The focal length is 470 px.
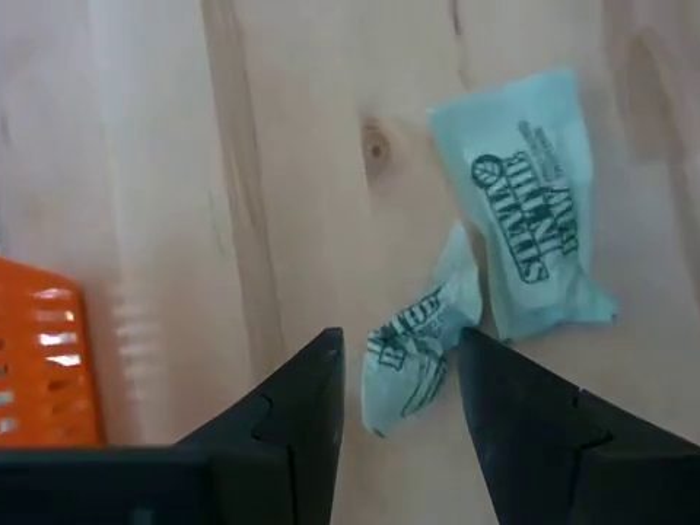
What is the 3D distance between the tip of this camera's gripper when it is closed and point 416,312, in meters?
0.01

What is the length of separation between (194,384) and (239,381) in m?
0.02

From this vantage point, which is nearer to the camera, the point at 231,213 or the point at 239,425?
the point at 239,425

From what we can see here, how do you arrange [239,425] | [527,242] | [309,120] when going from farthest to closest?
1. [309,120]
2. [527,242]
3. [239,425]

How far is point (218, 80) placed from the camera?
0.15m

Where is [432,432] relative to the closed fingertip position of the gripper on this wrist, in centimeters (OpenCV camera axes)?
(0.9, 2.4, 1.2)

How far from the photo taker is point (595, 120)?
113mm

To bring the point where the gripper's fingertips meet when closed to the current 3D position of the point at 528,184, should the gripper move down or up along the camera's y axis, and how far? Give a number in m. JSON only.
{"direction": "up", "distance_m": 0.038}

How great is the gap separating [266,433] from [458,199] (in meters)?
0.08

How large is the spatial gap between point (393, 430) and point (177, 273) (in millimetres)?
81

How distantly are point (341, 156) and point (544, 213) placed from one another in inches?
2.23

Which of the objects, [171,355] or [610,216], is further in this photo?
[171,355]

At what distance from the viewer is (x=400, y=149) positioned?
12.8 centimetres

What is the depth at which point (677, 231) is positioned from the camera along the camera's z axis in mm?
106

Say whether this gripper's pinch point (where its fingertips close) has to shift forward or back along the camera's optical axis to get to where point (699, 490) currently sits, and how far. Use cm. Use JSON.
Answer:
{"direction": "back", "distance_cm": 6.9}

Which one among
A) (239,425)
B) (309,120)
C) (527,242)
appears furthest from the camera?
(309,120)

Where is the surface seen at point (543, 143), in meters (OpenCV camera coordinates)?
(0.046, -0.028, 0.111)

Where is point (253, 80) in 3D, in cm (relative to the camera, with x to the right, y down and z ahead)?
(-2.9, -5.5, 14.4)

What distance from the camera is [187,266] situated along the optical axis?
0.15 meters

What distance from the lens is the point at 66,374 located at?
0.14m

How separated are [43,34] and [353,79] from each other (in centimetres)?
12.2

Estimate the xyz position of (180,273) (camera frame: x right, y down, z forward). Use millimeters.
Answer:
(-53, 3, 148)

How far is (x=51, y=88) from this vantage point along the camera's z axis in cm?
16.9

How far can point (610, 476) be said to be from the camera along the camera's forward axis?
0.170 ft

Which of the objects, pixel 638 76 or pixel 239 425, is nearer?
pixel 239 425

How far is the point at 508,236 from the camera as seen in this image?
0.11 metres

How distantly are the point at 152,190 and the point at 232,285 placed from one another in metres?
0.04
